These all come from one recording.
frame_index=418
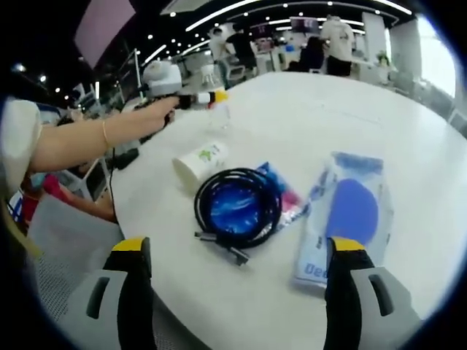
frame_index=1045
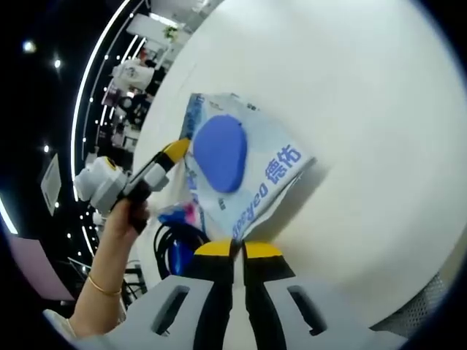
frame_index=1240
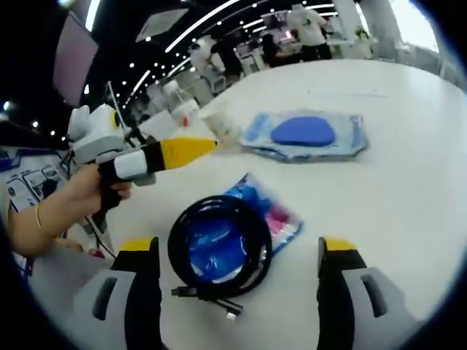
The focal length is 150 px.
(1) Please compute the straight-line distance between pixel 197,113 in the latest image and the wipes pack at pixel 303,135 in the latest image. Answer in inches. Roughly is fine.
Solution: 9 inches
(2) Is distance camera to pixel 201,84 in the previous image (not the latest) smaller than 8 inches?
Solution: No
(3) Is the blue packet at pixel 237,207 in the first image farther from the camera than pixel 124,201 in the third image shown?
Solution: No
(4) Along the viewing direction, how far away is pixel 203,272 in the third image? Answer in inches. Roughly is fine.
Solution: 5 inches
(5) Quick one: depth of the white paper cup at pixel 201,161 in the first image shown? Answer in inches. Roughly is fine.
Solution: 10 inches
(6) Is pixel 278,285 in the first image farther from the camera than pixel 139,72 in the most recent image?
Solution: No
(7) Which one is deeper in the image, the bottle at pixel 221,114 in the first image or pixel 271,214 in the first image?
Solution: The bottle at pixel 221,114 in the first image
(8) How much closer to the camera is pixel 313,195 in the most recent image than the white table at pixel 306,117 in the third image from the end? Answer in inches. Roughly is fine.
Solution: 8 inches
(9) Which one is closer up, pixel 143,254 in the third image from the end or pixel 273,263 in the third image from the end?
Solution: Pixel 143,254 in the third image from the end
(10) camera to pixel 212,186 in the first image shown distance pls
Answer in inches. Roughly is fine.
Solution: 8 inches
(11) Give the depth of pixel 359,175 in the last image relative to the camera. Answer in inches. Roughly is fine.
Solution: 5 inches
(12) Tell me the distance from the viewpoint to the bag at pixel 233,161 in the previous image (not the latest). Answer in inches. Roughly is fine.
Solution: 6 inches
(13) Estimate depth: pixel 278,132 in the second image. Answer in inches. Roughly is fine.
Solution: 4 inches
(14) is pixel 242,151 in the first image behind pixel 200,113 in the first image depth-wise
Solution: No
